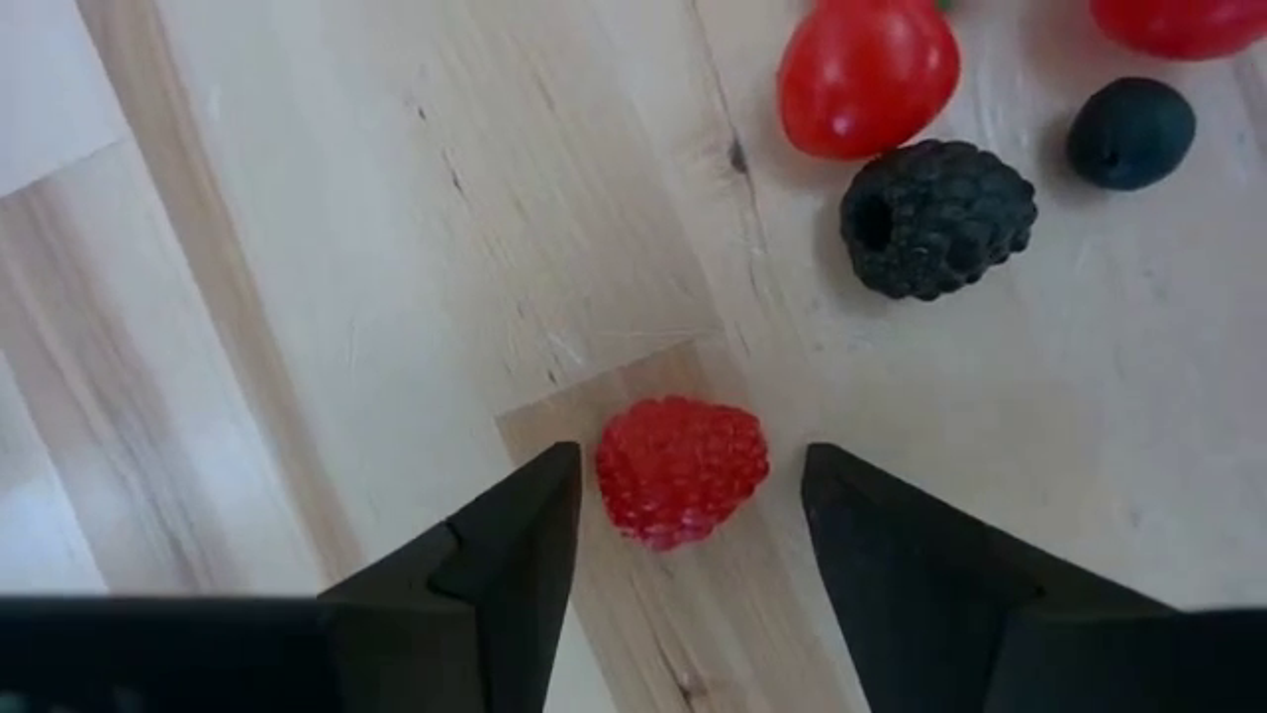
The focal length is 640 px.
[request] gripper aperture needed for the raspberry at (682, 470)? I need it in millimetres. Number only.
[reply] 25
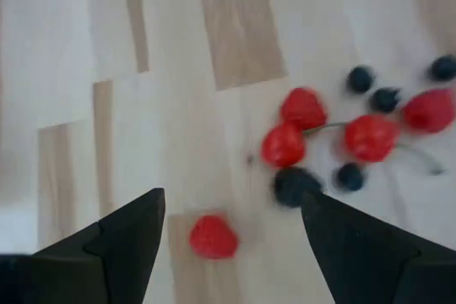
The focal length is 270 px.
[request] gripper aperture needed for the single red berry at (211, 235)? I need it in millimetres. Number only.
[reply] 26
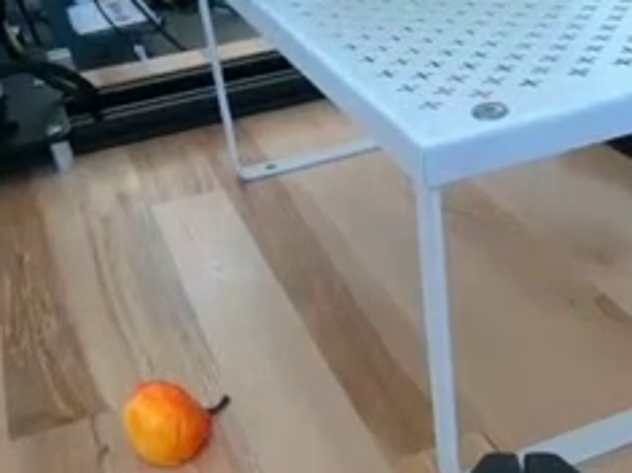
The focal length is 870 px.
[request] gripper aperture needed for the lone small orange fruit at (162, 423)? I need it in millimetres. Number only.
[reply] 32
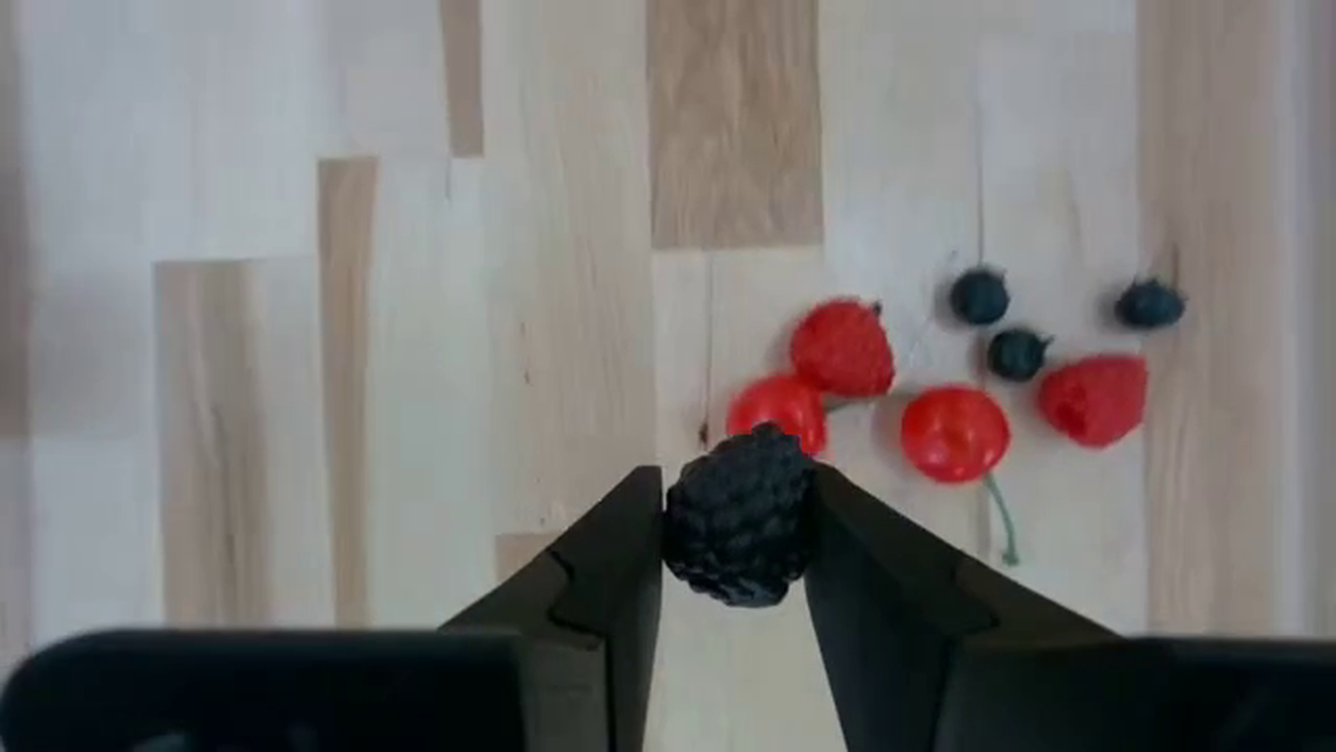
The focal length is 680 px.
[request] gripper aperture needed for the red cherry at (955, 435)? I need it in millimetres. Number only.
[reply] 25
